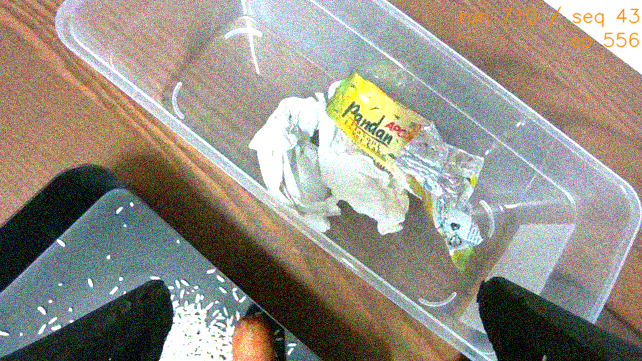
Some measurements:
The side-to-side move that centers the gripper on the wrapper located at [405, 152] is 0.06 m to the right.
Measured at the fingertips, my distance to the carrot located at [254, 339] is 0.14 m.
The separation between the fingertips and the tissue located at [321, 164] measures 0.15 m.
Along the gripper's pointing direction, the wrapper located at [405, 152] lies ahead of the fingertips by 0.15 m.
